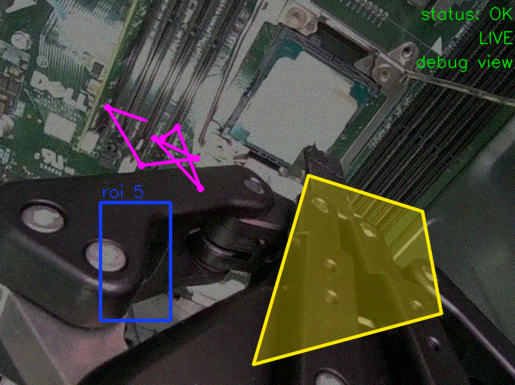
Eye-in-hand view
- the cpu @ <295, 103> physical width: 1.7 inches
